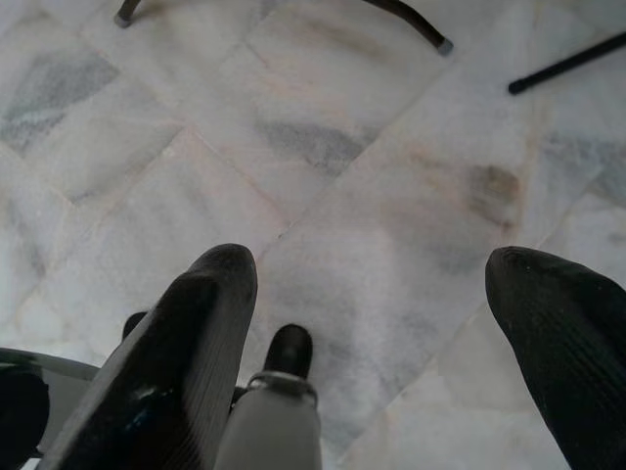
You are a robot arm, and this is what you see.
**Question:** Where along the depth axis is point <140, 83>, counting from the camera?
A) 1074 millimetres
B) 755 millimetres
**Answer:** B

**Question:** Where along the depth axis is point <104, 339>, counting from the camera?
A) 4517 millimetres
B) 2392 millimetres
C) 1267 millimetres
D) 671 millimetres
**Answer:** D

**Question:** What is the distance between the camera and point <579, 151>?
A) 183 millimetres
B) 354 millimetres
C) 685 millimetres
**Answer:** C

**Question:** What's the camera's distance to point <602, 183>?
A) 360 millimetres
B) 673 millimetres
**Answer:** B

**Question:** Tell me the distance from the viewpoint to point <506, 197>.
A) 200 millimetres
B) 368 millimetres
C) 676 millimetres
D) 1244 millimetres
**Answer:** C

